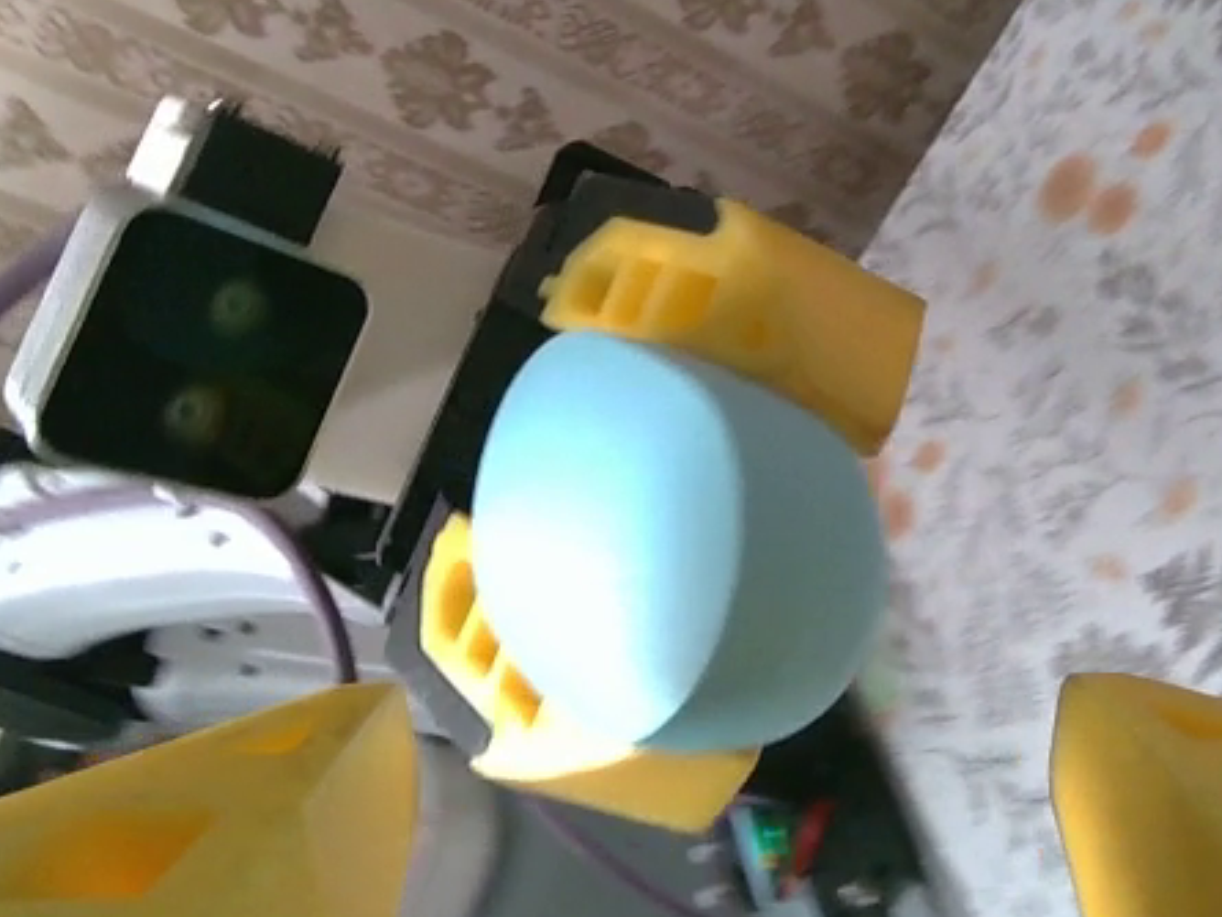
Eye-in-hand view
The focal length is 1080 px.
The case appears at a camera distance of 0.103m.
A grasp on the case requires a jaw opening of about 0.039m.
